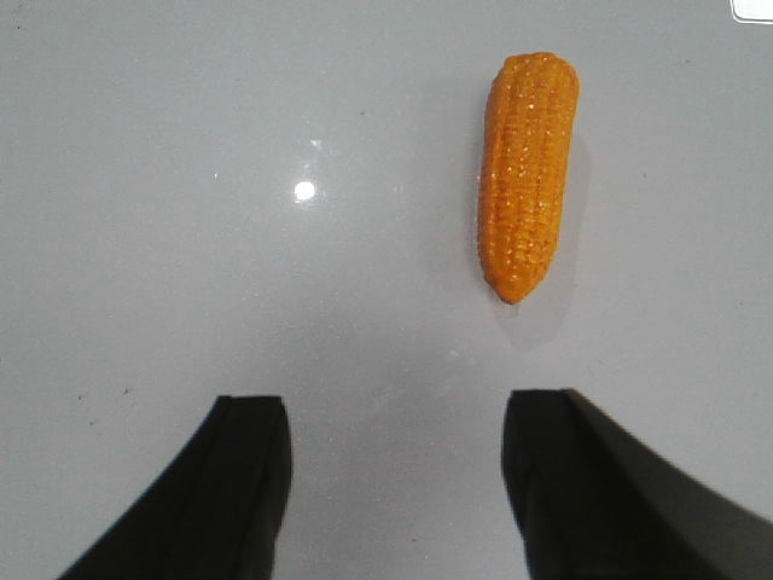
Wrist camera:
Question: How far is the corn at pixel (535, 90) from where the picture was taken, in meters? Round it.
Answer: approx. 0.30 m

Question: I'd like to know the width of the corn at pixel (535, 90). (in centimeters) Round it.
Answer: approx. 4 cm

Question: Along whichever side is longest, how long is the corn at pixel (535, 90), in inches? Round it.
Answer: approx. 5 in

